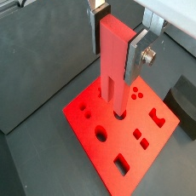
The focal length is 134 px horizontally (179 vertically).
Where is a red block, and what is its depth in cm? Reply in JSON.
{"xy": [124, 135], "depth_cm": 34.0}
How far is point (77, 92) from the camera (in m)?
0.446
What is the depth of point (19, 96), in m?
0.377
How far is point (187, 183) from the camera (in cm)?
34.2
